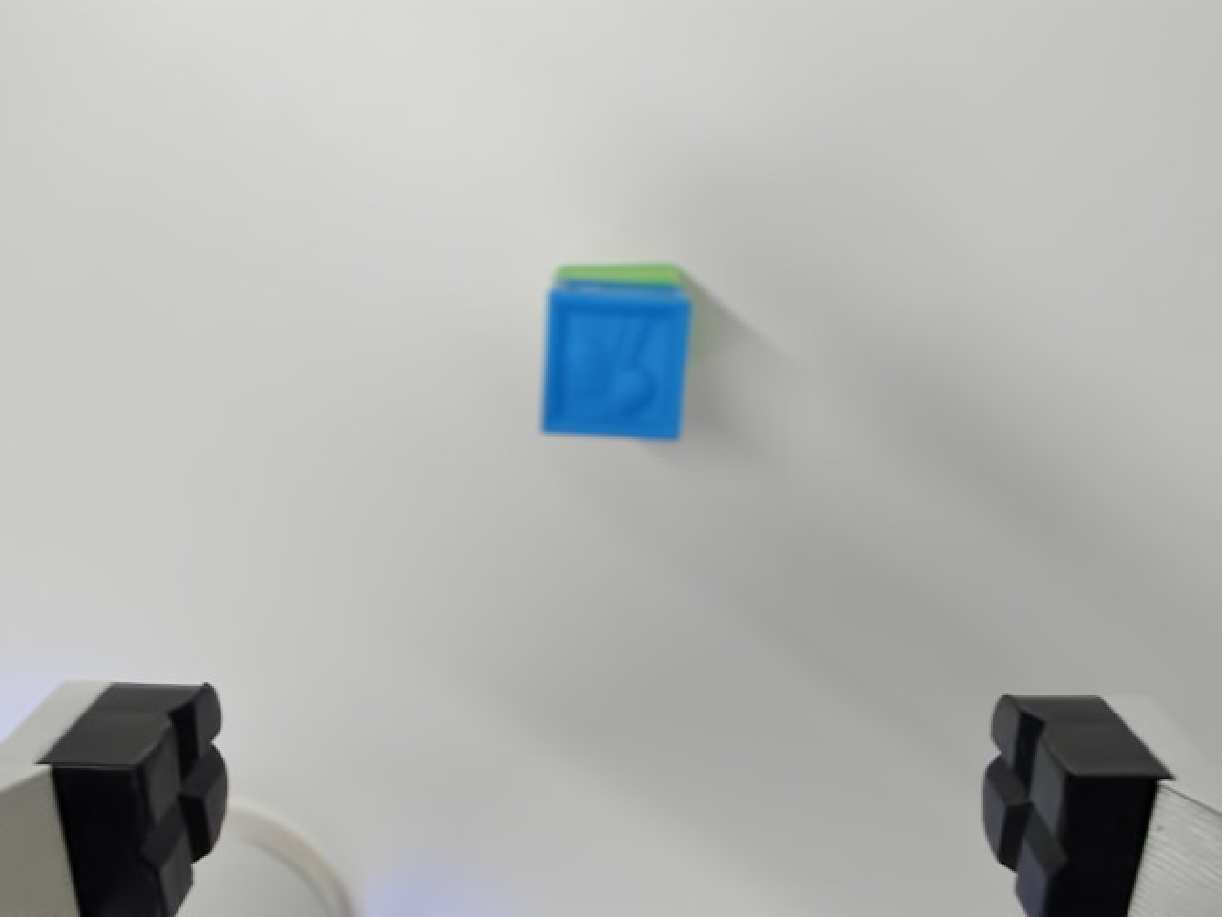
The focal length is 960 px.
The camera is 46.7 cm above the table.
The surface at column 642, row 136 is 0.0 cm above the table.
